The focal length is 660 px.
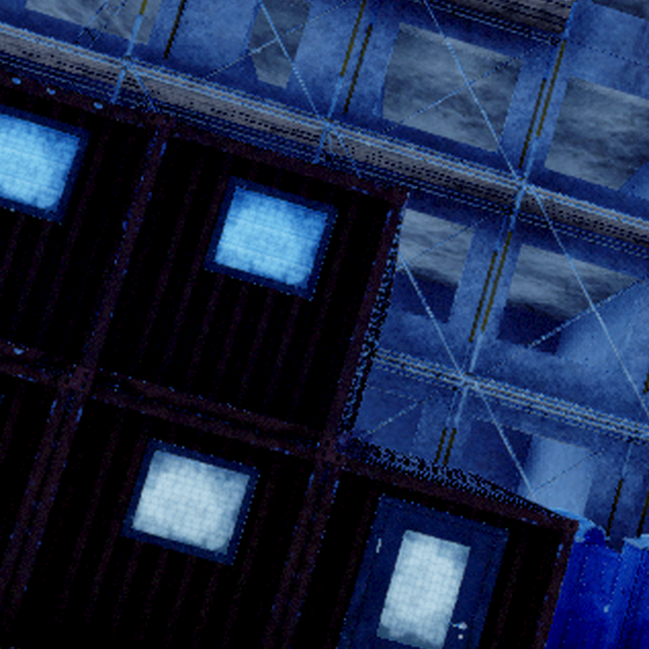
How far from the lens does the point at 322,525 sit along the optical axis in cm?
601

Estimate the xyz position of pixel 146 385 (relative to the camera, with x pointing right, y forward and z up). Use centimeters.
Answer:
(-162, 638, -62)

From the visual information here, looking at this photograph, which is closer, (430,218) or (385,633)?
(385,633)

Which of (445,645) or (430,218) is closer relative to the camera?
(445,645)

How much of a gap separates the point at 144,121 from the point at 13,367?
8.64ft

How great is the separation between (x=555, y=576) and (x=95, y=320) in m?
4.97

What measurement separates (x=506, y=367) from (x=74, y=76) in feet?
36.6

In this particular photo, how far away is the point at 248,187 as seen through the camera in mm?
6612

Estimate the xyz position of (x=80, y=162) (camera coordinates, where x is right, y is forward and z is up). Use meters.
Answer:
(-2.24, 6.79, 1.47)

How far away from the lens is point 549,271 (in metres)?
17.2

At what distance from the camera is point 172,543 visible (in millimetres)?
6139

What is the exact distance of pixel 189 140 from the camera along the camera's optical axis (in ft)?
22.1

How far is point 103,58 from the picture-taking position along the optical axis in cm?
1400

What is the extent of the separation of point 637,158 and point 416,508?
15872 mm

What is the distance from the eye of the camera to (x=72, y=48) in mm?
14036

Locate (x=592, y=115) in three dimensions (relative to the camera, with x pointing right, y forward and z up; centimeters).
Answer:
(706, 1694, 533)

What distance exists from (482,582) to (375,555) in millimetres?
1052

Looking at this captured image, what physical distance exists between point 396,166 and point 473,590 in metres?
10.2

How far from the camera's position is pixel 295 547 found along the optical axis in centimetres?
599

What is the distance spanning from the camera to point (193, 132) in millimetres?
6737
